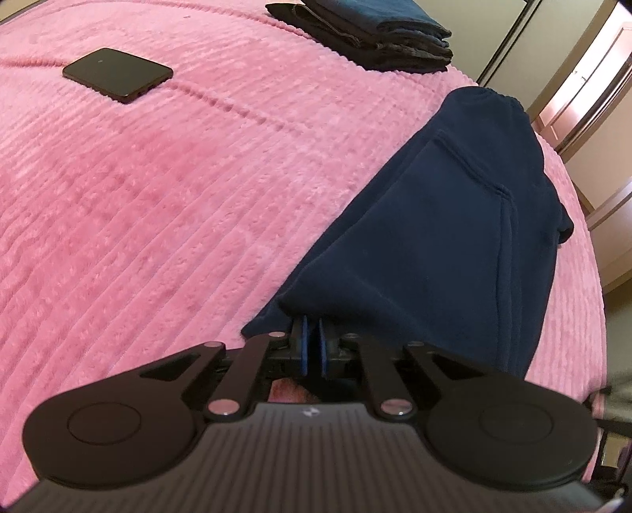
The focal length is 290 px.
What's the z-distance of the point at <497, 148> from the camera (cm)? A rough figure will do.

36 centimetres

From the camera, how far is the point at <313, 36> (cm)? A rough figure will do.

44 centimetres

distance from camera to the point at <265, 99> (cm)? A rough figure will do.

30 centimetres

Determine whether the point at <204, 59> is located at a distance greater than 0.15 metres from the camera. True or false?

true

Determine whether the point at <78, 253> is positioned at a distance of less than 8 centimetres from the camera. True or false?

false

